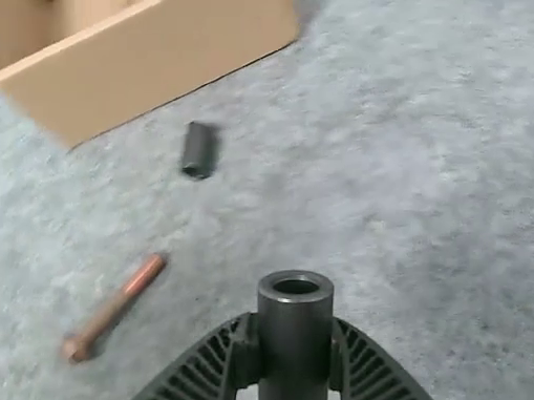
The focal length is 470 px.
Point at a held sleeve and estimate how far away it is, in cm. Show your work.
Pixel: (294, 304)
Endpoints: (262, 348), (329, 348)
Apparent size = 329 - 262 = 67 px
Physical size ≈ 1.7 cm
Distance from the camera = focal length · physical size / apparent size = 470 · 1.7 / 67 = 11.9 cm
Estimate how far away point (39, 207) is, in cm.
32.2
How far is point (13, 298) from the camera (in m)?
0.295
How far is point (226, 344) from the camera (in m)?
0.117
